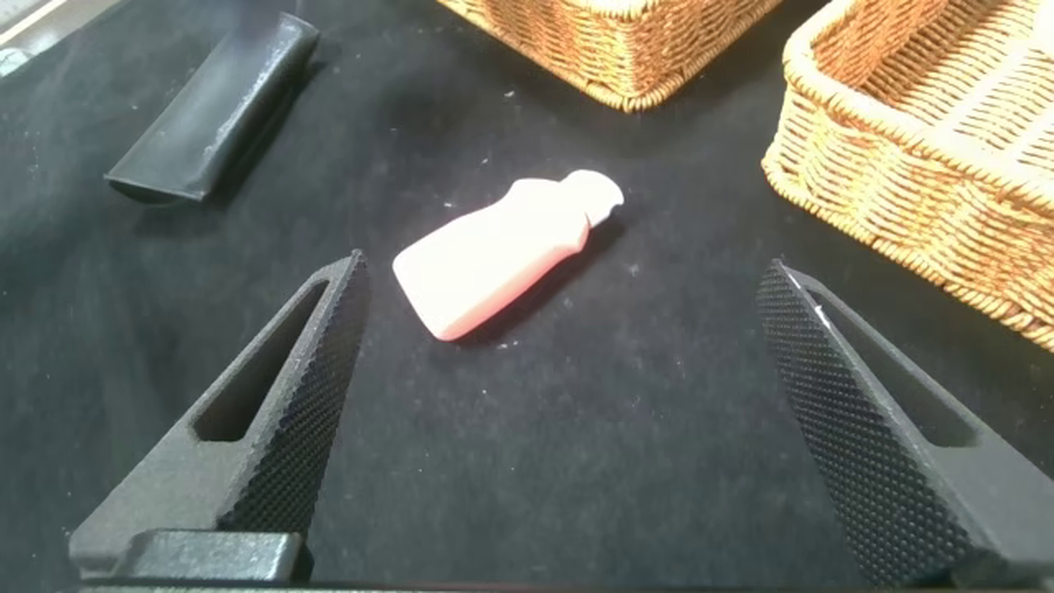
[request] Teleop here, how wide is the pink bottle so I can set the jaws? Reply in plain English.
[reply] Close to 0.046 metres.
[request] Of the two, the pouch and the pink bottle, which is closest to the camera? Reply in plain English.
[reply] The closer one is the pink bottle.
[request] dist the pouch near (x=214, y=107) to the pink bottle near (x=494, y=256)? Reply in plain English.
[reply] Estimated: 0.252 metres.
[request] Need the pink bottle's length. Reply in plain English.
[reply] About 0.117 metres, I think.
